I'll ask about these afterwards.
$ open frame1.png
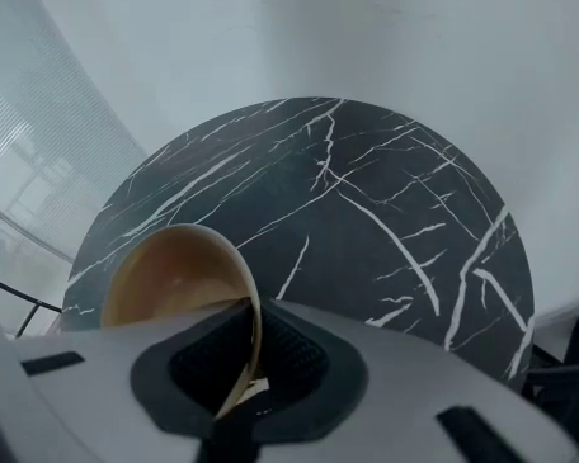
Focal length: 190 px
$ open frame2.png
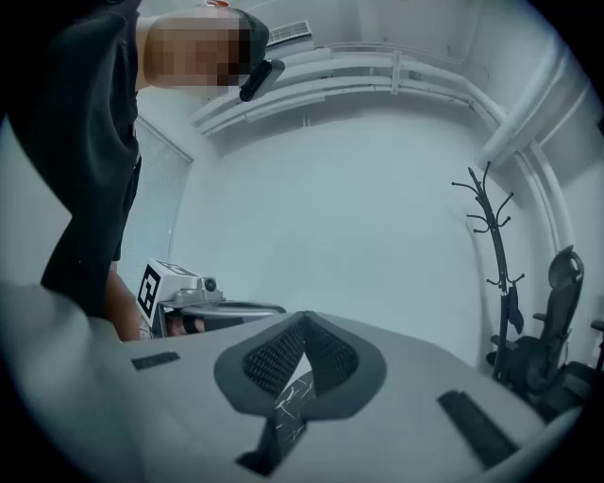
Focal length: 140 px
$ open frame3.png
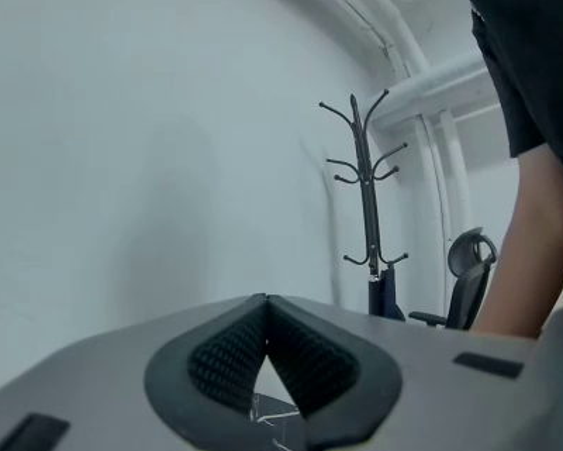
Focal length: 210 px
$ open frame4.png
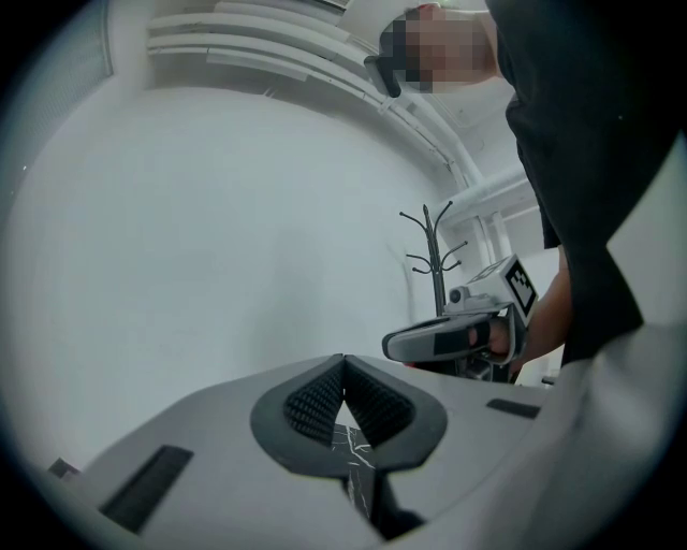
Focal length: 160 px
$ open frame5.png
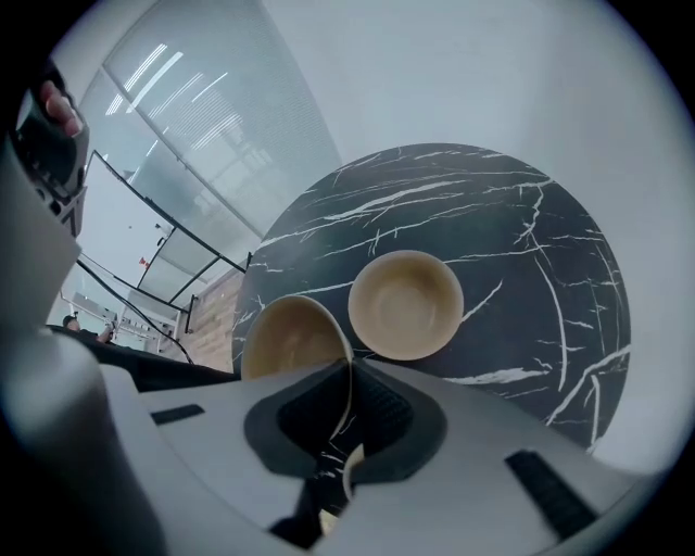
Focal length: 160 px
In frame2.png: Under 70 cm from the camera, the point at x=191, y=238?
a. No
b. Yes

a

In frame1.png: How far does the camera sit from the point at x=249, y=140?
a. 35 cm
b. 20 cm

a

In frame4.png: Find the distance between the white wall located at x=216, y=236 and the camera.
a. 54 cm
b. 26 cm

a

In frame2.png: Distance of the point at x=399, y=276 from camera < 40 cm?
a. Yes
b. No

b

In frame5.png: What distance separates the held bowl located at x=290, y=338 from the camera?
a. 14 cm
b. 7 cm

a

